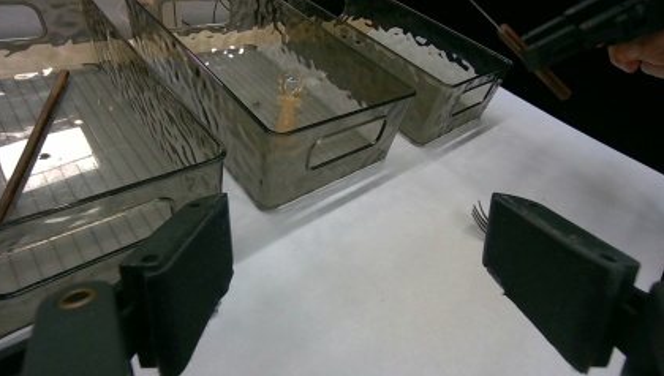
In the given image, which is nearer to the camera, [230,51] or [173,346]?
[173,346]

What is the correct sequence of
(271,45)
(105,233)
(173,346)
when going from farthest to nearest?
(271,45) → (105,233) → (173,346)

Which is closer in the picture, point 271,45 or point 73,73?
point 73,73

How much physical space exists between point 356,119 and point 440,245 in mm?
124

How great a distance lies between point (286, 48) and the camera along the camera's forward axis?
0.411m

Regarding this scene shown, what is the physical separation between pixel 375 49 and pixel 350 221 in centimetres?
19.9

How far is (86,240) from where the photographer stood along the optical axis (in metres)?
0.213

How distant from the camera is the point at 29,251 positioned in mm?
201

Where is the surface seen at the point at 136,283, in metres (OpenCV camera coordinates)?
(-0.036, 0.018, 0.062)

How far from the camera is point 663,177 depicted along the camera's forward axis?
0.459 meters

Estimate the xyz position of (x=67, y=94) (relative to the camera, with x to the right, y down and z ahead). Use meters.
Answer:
(-0.239, -0.085, 0.307)

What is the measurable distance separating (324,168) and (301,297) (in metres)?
0.104

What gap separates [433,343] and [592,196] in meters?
0.298

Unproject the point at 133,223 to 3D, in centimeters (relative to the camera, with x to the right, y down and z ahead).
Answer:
(-13.4, 2.4, 23.0)

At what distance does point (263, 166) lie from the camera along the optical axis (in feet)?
0.775

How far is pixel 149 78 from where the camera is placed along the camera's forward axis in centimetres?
24.0

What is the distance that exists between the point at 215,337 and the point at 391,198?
18.2 cm

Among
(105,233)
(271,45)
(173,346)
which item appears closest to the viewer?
(173,346)

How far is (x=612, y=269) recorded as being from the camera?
63 mm

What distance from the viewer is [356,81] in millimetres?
346

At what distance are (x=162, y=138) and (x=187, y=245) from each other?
0.229 meters

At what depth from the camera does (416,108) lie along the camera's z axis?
1.181 ft

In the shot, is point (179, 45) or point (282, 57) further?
point (282, 57)
